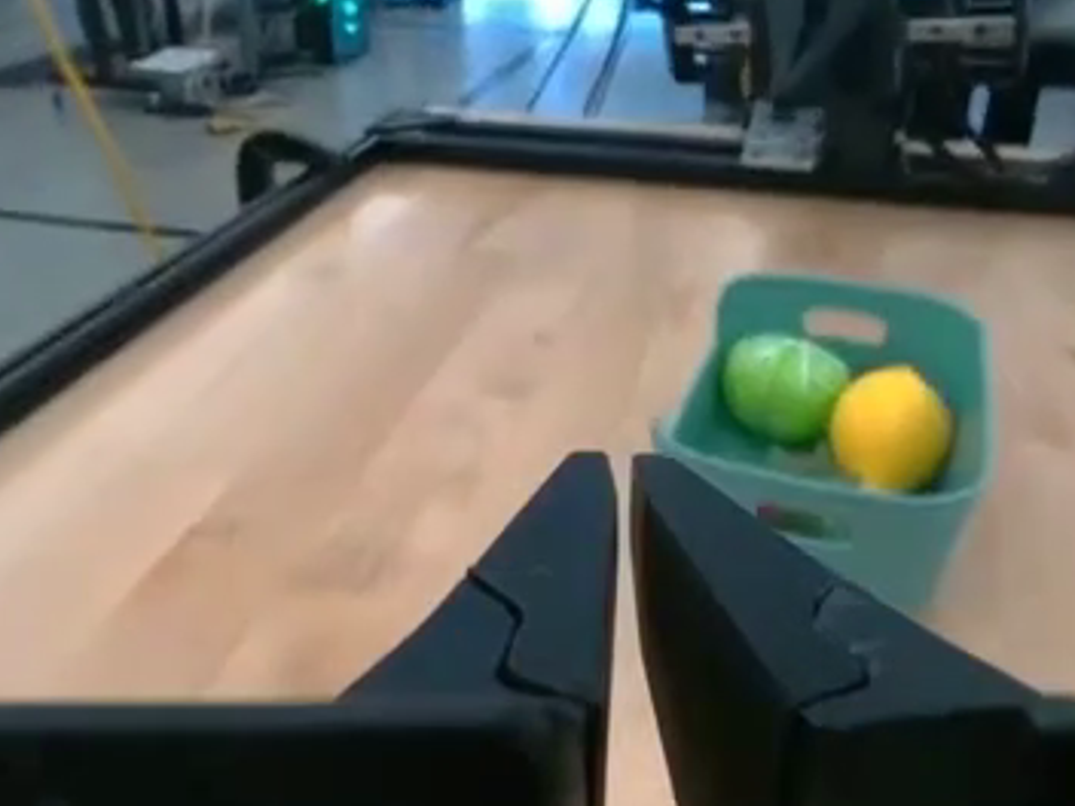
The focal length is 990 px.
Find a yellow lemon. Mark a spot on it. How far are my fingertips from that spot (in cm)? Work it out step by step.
Where the fingertips would meet: at (627, 505), depth ≈ 11.0 cm
Yellow lemon: at (890, 428), depth ≈ 36.5 cm
Ahead = object depth - fingertip depth = 36.5 - 11.0 = 25.5 cm
Right of the fingertips ≈ 12.1 cm
Down from the fingertips ≈ 1.7 cm
Total distance = √(ahead² + right² + down²) = √(25.5² + 12.1² + 1.7²) = 28.3 cm
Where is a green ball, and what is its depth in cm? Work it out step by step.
Position in the image: (783, 383)
Edges: (728, 359), (832, 411)
Span in the image = √((832 - 728)² + (411 - 359)²) = 116 px
Physical span ≈ 4.6 cm
Depth = focal length × physical span / span in the image = 990 × 4.6 / 116 = 39.3 cm
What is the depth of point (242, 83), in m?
4.494
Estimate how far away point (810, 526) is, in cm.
30.3
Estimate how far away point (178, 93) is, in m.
4.332
